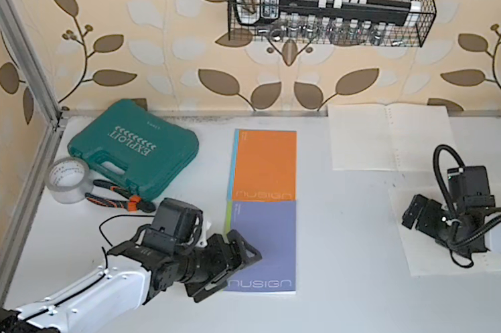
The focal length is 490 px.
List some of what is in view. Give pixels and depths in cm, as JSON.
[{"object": "orange black pliers", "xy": [131, 203], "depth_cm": 105.1}, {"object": "green plastic tool case", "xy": [125, 145], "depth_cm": 110.6}, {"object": "clear tape roll", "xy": [69, 179], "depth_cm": 110.3}]
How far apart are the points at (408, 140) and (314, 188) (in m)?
0.282
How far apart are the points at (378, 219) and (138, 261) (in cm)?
56.9
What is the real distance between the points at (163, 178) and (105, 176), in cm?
13.6
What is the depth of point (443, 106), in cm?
123.5
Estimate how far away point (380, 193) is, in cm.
107.6
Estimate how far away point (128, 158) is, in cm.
109.4
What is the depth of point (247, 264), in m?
0.781
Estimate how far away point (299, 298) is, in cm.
93.2
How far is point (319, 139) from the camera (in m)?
1.186
